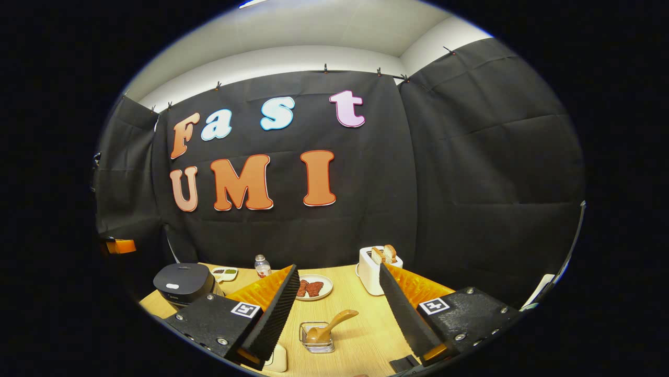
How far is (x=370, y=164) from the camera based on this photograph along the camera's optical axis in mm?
859

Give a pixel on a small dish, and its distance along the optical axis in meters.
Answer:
[224,273], 0.665 meters

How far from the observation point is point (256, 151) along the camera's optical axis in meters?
0.78

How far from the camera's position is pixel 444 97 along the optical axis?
595 mm

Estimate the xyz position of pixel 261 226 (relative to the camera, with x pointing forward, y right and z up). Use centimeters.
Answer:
(80.2, -39.8, -20.4)

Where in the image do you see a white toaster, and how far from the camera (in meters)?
[374, 269], 0.499 meters

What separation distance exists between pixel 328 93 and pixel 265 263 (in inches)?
40.58

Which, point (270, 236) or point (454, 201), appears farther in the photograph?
point (270, 236)

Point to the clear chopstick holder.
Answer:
(315, 337)

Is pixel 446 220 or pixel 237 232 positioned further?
pixel 237 232

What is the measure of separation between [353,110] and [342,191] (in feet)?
1.71

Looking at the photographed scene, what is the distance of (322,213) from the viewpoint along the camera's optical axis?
0.84 meters

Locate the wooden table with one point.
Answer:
(360, 334)

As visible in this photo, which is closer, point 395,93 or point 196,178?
point 196,178

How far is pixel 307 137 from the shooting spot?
809 mm

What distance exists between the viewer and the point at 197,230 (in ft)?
2.48

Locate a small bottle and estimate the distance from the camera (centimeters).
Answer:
(261, 265), 56.4 centimeters

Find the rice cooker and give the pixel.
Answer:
(183, 282)

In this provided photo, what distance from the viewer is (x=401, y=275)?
0.379ft

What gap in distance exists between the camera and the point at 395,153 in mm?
868

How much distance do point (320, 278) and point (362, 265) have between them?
215 mm

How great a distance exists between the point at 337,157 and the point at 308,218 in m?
0.38

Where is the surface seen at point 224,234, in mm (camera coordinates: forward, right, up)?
(777, -644, -274)
